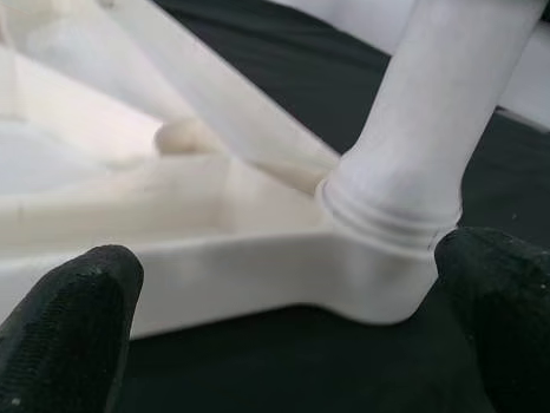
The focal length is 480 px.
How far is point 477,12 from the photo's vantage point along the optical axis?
14.5cm

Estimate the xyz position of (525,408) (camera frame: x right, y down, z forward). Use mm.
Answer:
(37, 30, 72)

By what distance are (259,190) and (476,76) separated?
8.7 centimetres

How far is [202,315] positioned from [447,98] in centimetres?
10.6

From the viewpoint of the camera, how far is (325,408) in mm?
149

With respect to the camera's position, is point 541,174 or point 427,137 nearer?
point 427,137

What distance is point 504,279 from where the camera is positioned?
78mm

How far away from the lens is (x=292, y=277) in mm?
168

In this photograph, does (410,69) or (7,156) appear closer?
(410,69)

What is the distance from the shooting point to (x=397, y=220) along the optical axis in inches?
6.88

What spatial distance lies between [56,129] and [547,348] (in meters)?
0.23

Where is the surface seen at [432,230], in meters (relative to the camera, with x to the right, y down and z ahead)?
(0.057, 0.009, 0.175)

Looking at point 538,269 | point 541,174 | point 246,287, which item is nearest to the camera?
point 538,269

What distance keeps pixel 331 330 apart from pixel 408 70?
0.10 m

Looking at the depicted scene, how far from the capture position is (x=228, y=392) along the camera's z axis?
0.471 ft

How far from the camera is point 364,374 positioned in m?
0.16

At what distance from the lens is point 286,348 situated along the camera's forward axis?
0.16 meters

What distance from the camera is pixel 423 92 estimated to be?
159 millimetres

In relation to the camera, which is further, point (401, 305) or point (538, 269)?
point (401, 305)

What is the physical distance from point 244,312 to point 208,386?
0.03 m

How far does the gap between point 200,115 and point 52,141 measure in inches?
3.02

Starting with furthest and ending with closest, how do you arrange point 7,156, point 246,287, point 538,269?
point 7,156 > point 246,287 > point 538,269

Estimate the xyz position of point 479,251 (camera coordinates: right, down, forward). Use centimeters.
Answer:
(3.7, 0.8, 8.8)
